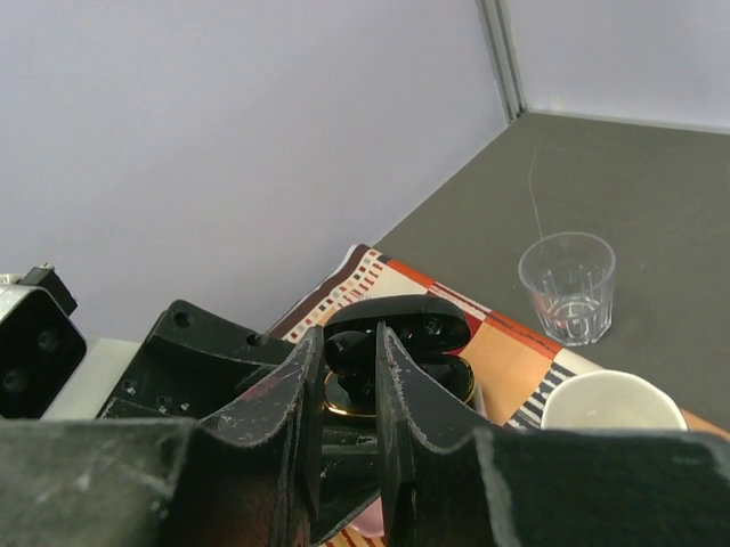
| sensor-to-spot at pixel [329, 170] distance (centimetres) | 66 |
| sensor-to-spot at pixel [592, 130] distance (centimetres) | 68 |
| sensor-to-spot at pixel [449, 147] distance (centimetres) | 78 |
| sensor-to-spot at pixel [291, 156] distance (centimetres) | 63 |
